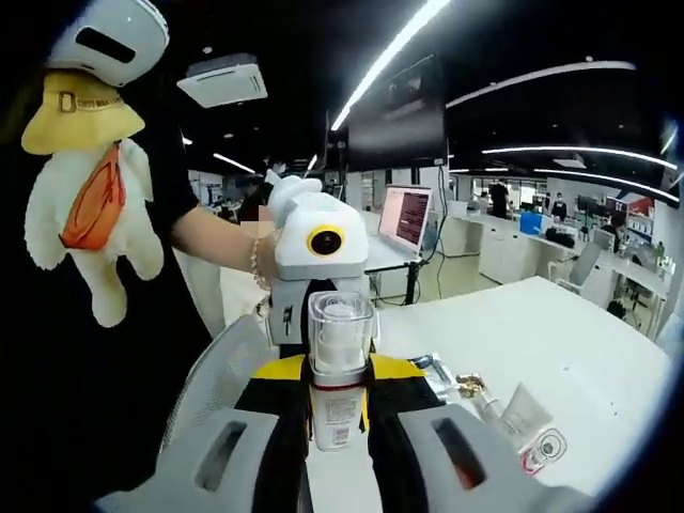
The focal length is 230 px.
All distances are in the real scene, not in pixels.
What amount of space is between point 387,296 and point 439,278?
3.231 ft

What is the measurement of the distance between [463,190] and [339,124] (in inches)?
133.21

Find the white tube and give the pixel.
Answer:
(521, 412)

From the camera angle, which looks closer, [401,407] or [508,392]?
[401,407]

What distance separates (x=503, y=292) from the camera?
2.397ft

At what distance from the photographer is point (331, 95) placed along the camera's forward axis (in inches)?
113.44

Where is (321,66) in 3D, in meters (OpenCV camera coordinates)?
(-0.222, -2.417, 2.105)

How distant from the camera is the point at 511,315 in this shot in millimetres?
564

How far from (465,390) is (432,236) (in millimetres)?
3777

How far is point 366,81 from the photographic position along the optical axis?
2.173 metres

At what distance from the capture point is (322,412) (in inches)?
3.94

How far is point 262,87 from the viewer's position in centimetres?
204.1

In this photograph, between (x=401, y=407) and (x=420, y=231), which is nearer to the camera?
(x=401, y=407)

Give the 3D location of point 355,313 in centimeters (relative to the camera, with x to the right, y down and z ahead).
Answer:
(0.7, 2.5, 9.8)

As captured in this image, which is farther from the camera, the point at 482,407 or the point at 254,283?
the point at 254,283

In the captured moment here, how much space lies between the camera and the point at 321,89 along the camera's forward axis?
105.63 inches

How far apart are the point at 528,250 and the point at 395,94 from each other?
2399 millimetres

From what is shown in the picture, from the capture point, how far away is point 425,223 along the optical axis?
2.261 ft
